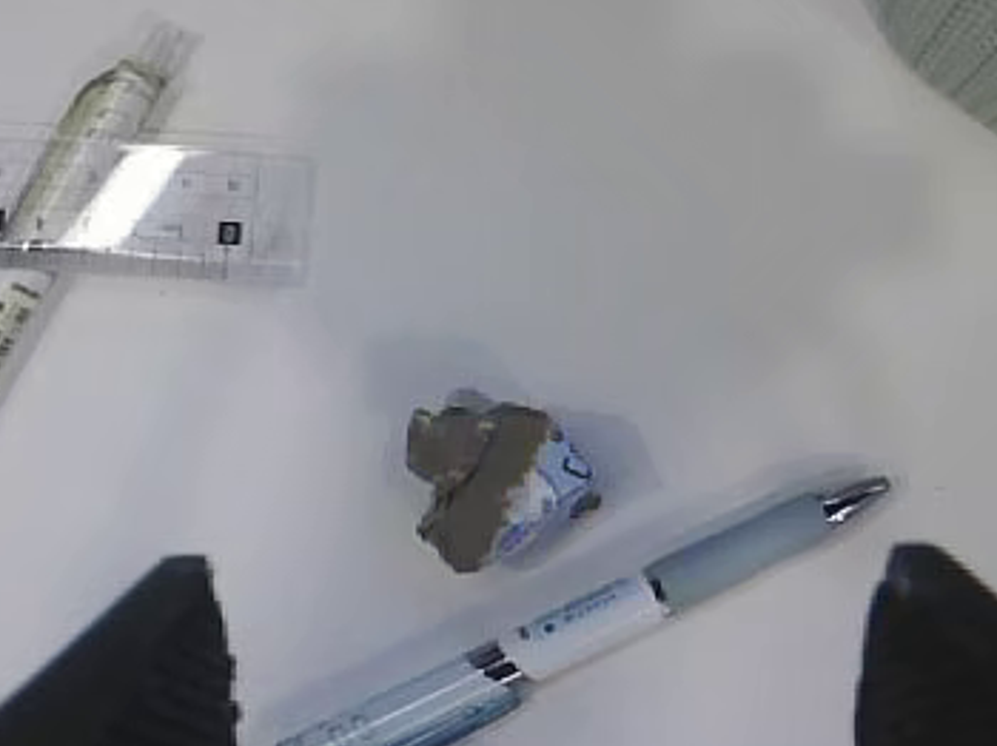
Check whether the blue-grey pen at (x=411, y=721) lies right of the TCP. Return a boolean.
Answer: false
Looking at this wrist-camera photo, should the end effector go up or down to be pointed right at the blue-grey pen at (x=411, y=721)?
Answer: That's a move down.
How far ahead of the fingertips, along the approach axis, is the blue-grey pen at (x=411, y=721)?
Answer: 124 millimetres.
